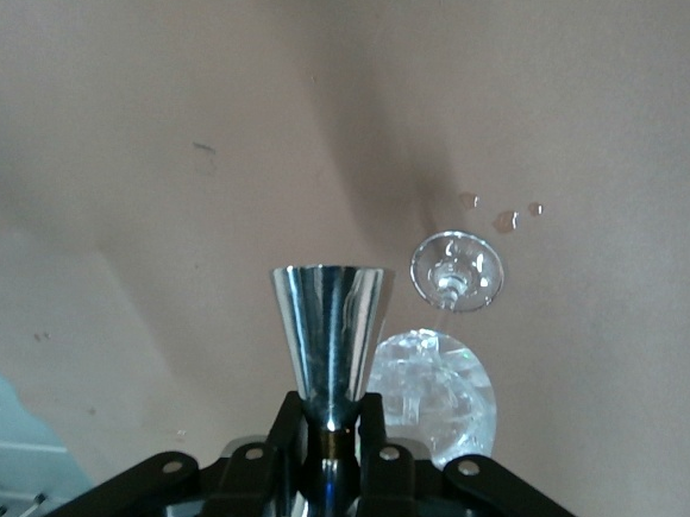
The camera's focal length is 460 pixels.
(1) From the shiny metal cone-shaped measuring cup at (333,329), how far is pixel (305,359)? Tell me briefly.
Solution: Approximately 1.3 cm.
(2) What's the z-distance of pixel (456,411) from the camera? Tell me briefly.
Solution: Looks like 22.8 cm.
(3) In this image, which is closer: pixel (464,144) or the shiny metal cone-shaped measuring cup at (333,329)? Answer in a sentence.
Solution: The shiny metal cone-shaped measuring cup at (333,329) is closer to the camera.
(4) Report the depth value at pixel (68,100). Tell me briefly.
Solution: About 39.3 cm.
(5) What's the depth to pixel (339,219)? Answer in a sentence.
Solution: Its depth is about 36.0 cm.
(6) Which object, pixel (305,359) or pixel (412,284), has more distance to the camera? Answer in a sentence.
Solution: Pixel (412,284) is farther.
